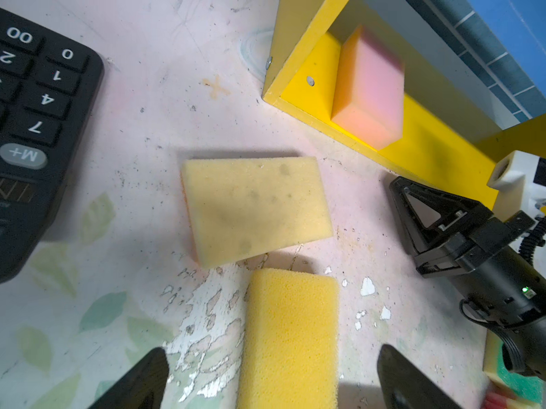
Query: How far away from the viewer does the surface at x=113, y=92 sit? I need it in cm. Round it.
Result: 17cm
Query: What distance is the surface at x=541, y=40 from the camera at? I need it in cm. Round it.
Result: 15cm
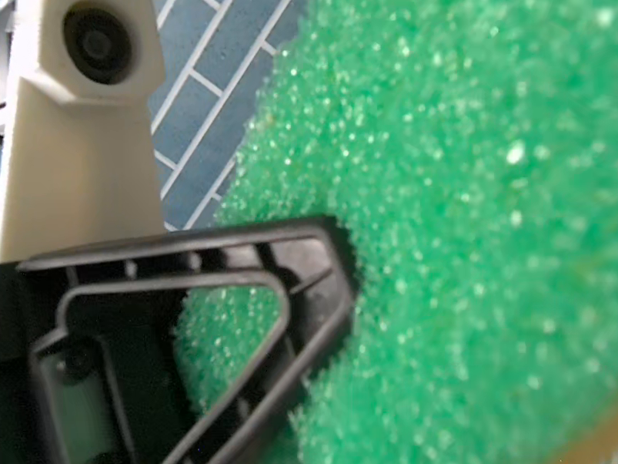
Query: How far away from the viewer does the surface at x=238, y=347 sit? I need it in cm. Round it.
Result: 10cm
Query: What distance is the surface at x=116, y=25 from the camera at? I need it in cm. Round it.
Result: 14cm
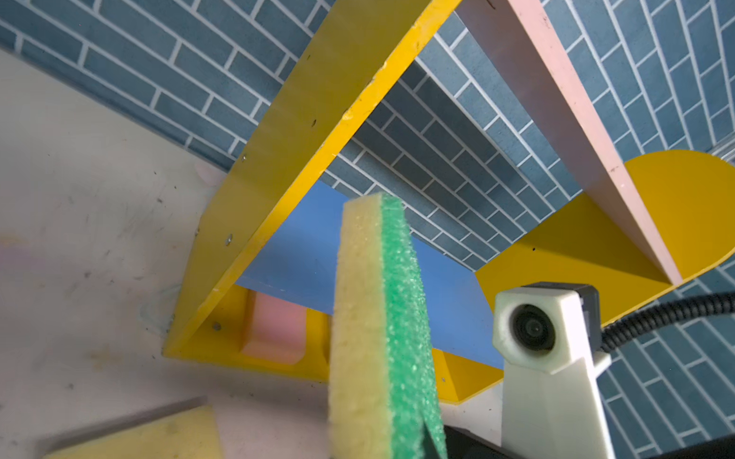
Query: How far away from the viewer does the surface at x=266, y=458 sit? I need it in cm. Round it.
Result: 34cm
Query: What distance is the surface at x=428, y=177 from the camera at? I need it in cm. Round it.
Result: 65cm
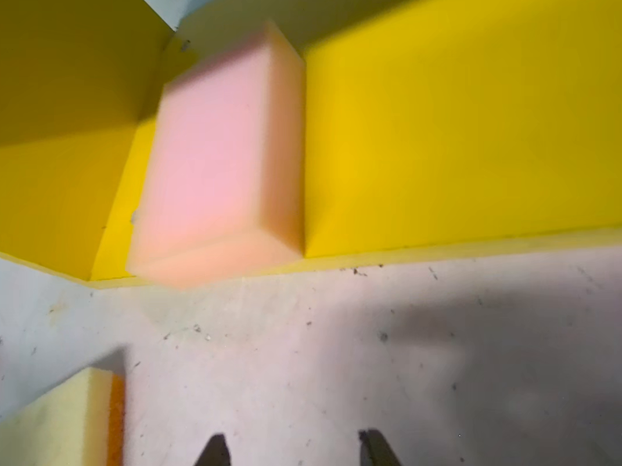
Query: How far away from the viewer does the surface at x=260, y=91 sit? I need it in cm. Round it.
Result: 15cm
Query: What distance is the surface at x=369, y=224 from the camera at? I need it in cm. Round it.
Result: 14cm
